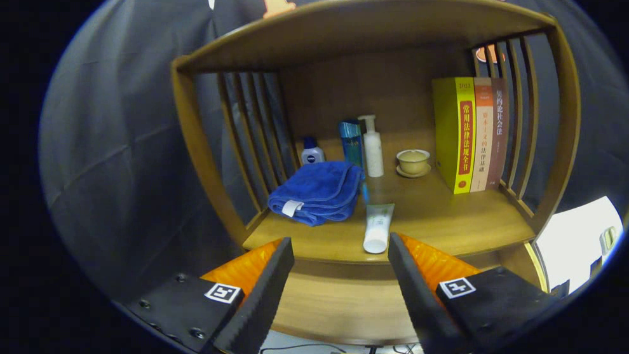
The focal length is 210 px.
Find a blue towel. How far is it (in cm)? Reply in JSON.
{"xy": [321, 186], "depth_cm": 43.2}
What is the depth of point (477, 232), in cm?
28.5
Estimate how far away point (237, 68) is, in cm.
39.3
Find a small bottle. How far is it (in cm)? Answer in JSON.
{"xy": [312, 156], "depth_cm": 62.2}
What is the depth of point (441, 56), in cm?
47.4
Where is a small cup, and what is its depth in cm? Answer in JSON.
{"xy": [412, 157], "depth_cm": 52.6}
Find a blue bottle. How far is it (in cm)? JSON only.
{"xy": [349, 126], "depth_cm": 52.4}
